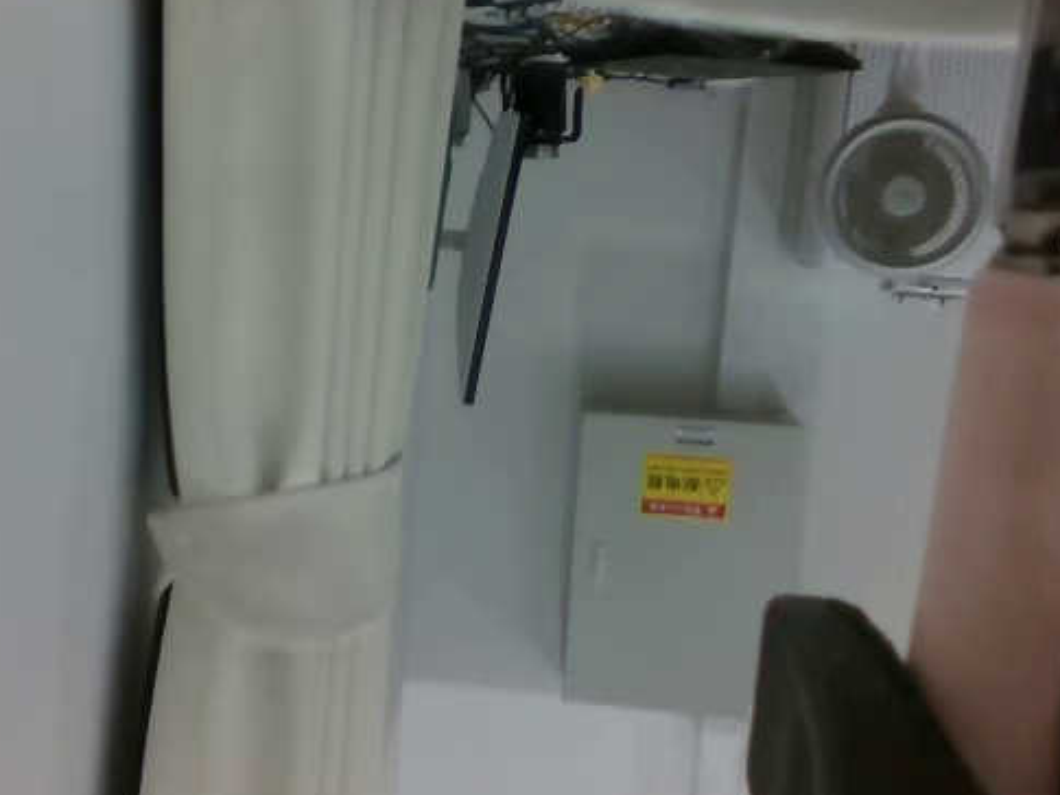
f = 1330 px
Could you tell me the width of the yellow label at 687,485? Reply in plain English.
The estimated width of the yellow label at 687,485 is 0.275 m.

